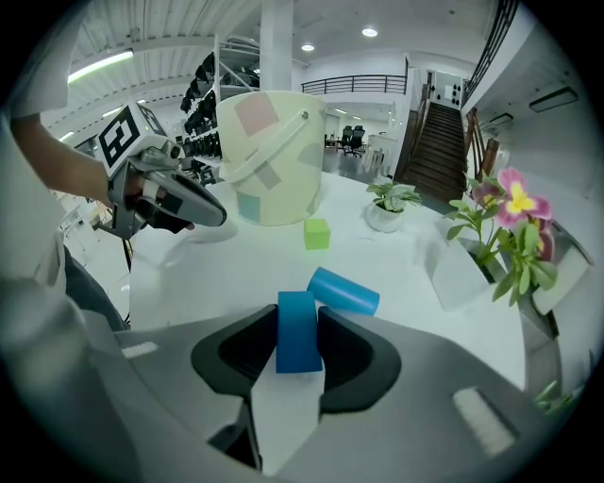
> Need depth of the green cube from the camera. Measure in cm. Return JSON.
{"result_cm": 17.1}
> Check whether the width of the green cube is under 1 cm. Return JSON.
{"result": false}
